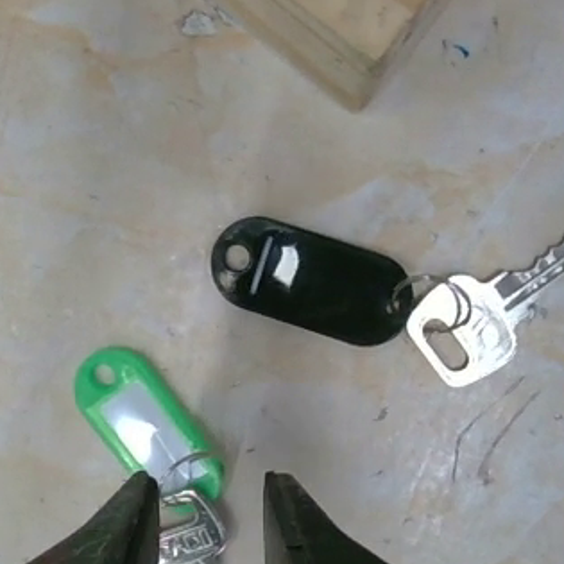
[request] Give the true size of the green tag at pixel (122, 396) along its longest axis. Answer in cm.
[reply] Based on the photo, the length of the green tag at pixel (122, 396) is estimated at 4.2 cm.
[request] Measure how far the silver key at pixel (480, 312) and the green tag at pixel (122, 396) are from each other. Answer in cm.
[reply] The green tag at pixel (122, 396) lies at a distance from the silver key at pixel (480, 312) of about 9.0 cm.
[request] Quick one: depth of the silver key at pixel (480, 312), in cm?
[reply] Seen from the camera, the silver key at pixel (480, 312) lies at a depth of 16.5 cm.
